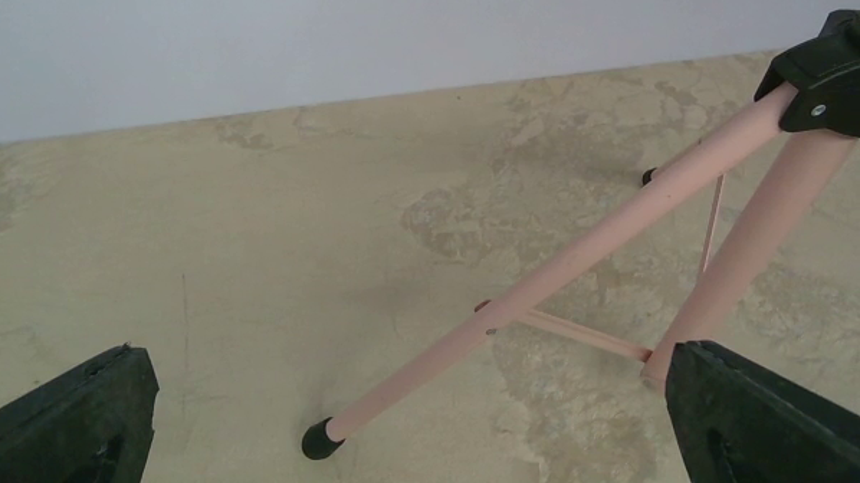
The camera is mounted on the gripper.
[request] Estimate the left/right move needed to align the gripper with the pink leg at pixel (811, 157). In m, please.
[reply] Lining my fingers up with the pink leg at pixel (811, 157) takes a sideways move of 0.148 meters right.
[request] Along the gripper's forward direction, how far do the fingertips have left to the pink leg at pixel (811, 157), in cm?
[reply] For the fingertips to be even with the pink leg at pixel (811, 157), the arm must advance 11.7 centimeters.
